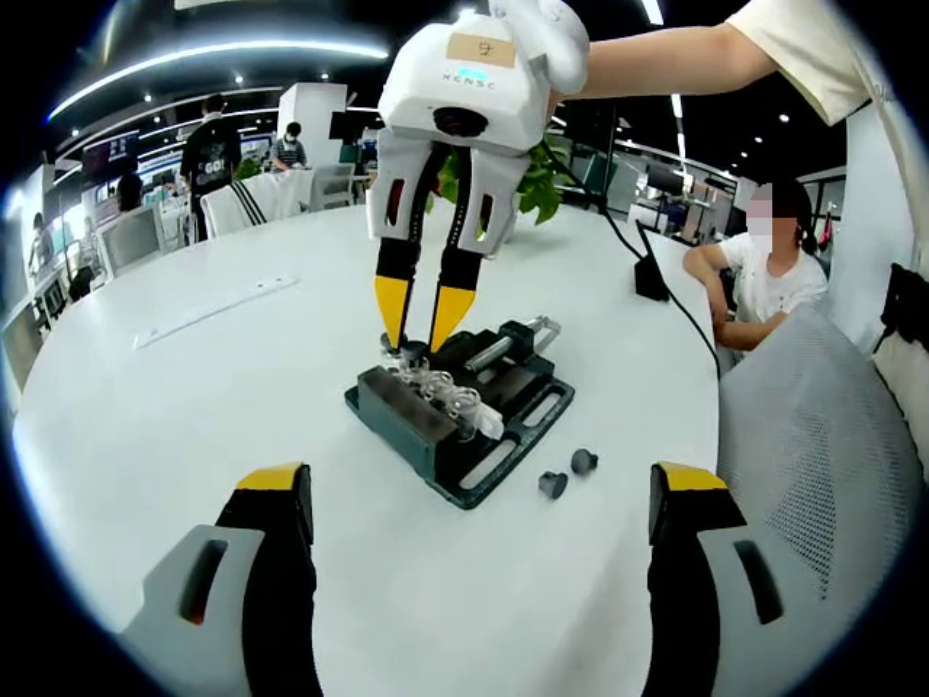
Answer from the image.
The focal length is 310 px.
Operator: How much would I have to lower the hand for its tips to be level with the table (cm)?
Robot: 6.7
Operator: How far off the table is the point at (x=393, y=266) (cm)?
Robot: 11.8
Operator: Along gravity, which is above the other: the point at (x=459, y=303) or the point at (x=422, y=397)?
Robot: point at (x=459, y=303)
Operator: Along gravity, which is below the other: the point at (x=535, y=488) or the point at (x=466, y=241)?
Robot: point at (x=535, y=488)
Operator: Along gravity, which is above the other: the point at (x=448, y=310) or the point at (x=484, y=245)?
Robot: point at (x=484, y=245)
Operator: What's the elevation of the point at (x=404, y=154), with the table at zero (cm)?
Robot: 18.2
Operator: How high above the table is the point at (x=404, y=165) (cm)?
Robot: 17.5
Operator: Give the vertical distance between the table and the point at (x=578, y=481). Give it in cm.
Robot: 0.0
